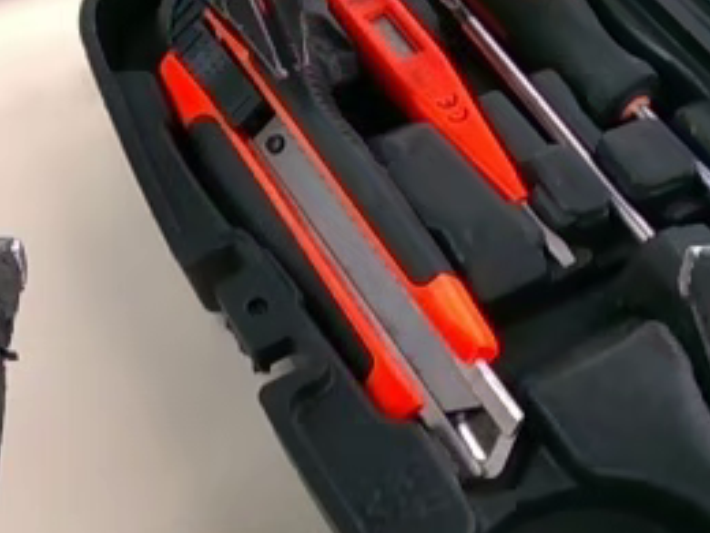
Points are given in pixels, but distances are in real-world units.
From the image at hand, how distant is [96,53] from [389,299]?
101 millimetres

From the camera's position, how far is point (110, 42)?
282mm

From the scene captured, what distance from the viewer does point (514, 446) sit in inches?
8.79

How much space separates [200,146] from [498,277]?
0.079 metres

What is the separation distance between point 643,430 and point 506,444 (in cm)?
2.7

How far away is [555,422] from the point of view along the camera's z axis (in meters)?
0.222

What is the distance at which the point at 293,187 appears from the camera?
0.255 m

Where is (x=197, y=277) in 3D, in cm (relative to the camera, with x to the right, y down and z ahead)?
(-3.5, 0.2, 24.0)

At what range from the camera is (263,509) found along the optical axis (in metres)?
0.236

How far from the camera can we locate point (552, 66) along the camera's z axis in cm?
28.0

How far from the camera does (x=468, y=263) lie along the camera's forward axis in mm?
244

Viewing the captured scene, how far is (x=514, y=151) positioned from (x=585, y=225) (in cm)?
2.7

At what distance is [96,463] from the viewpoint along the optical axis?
241mm

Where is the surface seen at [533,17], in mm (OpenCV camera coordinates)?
(46, -65, 284)

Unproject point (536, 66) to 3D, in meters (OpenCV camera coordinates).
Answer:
(0.047, -0.052, 0.283)

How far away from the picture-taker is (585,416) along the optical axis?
0.222 metres

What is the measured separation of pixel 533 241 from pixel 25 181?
13.4 cm

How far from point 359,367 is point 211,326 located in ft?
0.150
